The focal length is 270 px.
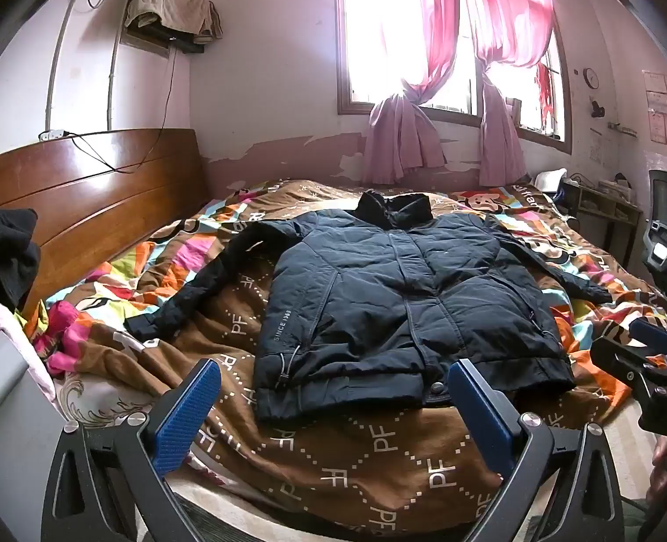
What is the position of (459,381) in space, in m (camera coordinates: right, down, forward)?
(0.052, 0.045, 0.095)

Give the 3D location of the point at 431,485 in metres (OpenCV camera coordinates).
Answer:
(0.092, 0.196, 0.177)

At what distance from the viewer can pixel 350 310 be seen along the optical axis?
1.203 feet

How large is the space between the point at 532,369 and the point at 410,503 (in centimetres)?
20.3

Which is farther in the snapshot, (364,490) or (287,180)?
(287,180)

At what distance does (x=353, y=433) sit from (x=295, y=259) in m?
0.32

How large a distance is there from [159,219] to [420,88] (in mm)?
1518

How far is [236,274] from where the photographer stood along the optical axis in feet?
1.55

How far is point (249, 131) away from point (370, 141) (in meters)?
0.70

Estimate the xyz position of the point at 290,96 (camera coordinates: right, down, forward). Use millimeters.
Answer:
(-238, -993, 1289)

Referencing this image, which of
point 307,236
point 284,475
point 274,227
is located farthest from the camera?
point 307,236

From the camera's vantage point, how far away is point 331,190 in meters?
1.23

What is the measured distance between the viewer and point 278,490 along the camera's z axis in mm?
206

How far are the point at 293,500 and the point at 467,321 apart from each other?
29.3cm

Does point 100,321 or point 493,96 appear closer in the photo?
point 100,321

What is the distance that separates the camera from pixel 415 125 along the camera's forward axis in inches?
50.89

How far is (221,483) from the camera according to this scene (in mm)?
201

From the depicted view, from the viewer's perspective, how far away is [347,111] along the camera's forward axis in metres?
1.33

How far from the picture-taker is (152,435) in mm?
57

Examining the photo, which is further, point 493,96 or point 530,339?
point 493,96

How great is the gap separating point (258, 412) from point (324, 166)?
1.43 meters

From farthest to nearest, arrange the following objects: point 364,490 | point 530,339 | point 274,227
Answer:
point 274,227 → point 530,339 → point 364,490

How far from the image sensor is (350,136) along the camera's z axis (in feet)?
4.56
